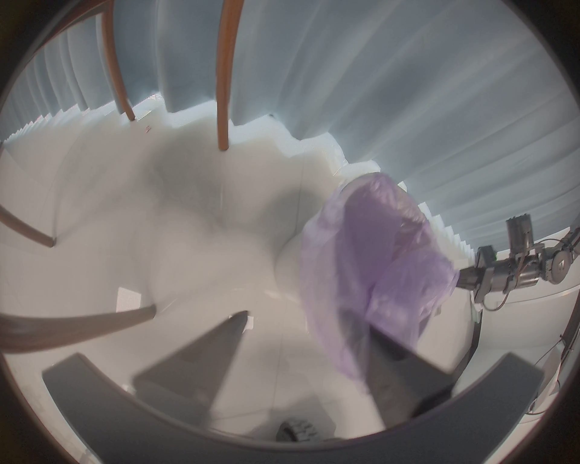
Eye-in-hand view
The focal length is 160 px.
Which lies at a shorter distance from the camera: point (235, 250) or point (351, 190)?
(a) point (351, 190)
(b) point (235, 250)
Answer: a
Camera distance of point (226, 134)?
(a) 3.7 cm
(b) 30.0 cm
(c) 7.5 cm
(d) 15.0 cm
Answer: b
Identify whichever of point (231, 300) and point (319, 195) lies farther from the camera.
(a) point (319, 195)
(b) point (231, 300)
Answer: a
In this picture, how far from the camera is point (174, 165)?
(a) 30.2 cm
(b) 43.3 cm
Answer: a
Can you tell how far point (377, 107) is from the camera?
(a) 68.6 cm
(b) 44.7 cm
(c) 105.3 cm
(d) 29.2 cm
Answer: d
